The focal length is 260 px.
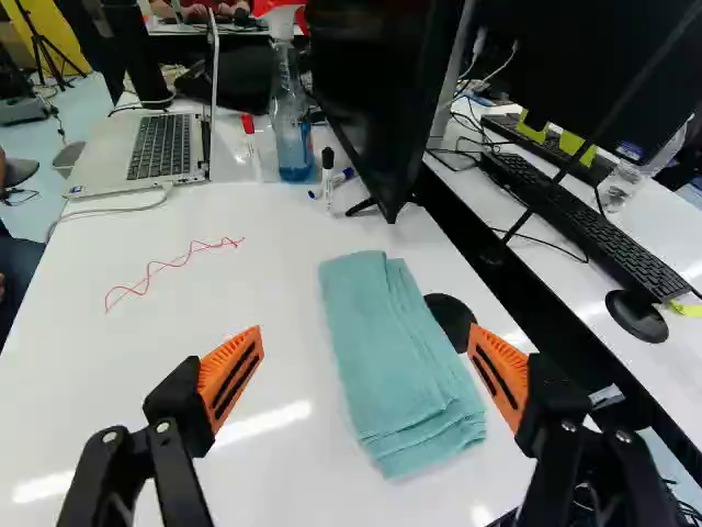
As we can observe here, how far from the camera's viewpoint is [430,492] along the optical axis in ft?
0.765

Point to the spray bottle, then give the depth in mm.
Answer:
(292,126), 447 mm

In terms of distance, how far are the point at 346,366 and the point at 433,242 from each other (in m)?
0.264

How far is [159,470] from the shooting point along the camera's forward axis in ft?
0.291

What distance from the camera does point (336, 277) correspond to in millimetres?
354

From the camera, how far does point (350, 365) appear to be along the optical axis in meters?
0.285

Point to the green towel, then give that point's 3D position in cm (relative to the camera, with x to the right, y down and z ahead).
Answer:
[397, 362], at (3.8, 9.6, 28.1)

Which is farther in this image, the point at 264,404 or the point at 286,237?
the point at 286,237

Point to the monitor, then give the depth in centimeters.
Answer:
[378,82], 34.7 centimeters

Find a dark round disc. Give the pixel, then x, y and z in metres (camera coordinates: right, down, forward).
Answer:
(449,315), at (0.119, 0.057, 0.356)

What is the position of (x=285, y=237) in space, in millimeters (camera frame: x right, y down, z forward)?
(-122, -57, 422)

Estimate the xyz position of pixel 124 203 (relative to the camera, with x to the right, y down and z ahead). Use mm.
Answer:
(-398, -117, 435)

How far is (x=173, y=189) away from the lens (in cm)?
47.4

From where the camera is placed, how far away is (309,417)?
0.861ft

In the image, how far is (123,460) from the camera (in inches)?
3.93

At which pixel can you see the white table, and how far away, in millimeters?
(269, 236), 421 millimeters

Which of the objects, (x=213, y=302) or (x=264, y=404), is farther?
(x=213, y=302)

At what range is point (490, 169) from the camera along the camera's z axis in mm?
596

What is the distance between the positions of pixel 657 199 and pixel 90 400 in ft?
3.617

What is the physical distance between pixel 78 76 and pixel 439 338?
4.723 meters

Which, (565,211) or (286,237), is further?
(565,211)

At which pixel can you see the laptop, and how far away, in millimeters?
(160,147), 533 millimeters

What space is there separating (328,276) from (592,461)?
0.988ft
